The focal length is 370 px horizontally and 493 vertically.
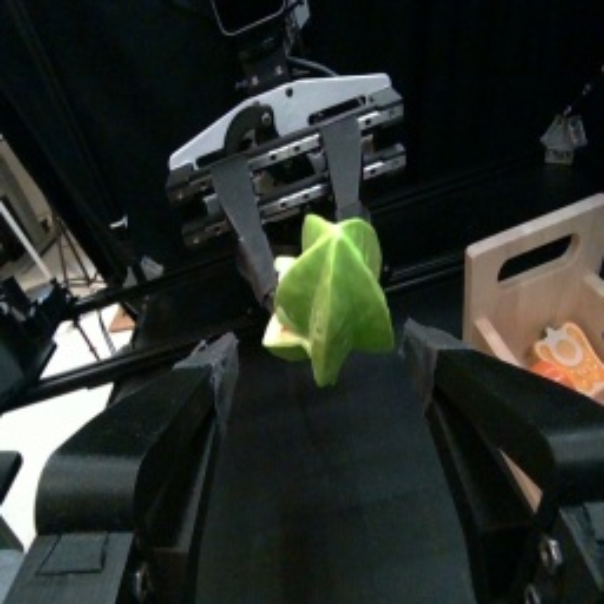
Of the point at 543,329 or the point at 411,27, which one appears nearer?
the point at 543,329

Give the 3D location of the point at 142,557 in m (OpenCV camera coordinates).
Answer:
(-0.032, 0.039, 0.074)

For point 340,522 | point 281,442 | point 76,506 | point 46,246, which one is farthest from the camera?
point 46,246

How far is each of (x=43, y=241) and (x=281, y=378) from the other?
397.5 cm

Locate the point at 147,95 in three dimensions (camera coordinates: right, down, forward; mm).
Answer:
(-239, -235, 562)

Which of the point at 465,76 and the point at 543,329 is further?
the point at 465,76

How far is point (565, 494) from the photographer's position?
0.231ft

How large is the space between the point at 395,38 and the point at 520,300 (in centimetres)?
35.0

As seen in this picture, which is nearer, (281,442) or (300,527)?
(300,527)

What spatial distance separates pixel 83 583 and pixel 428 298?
1.572 ft

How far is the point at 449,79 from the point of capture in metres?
0.56

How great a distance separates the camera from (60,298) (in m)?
0.69

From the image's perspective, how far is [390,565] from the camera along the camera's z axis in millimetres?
302

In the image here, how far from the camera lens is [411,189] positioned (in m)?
0.64

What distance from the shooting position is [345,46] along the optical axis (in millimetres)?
532

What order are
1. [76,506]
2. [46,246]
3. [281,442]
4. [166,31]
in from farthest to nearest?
1. [46,246]
2. [166,31]
3. [281,442]
4. [76,506]

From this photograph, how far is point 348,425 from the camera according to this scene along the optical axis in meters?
0.40

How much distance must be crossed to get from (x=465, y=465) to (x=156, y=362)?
516 millimetres

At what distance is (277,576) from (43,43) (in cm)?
60.4

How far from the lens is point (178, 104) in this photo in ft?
1.87

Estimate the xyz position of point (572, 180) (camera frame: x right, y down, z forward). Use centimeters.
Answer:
(41.1, -13.8, 56.2)

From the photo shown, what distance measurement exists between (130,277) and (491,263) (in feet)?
2.04

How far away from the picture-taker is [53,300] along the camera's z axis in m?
0.68
